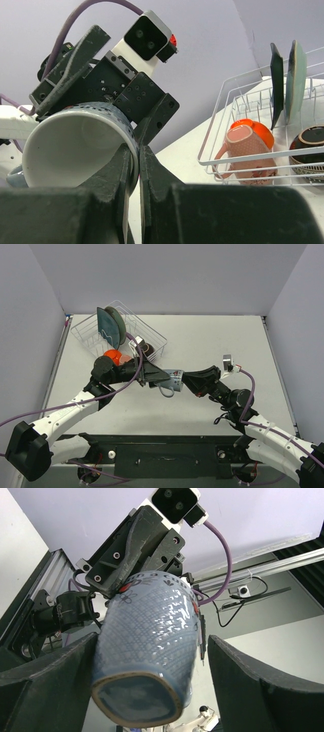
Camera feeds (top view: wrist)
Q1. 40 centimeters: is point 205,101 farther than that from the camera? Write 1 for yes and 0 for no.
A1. 1

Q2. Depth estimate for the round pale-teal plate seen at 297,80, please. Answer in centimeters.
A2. 48.3

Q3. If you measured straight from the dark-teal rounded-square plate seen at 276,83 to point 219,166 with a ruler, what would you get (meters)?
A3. 0.216

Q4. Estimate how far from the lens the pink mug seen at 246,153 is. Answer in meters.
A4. 0.432

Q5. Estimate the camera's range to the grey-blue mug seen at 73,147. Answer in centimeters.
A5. 17.4

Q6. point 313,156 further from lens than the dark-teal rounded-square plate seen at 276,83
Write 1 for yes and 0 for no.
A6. 0

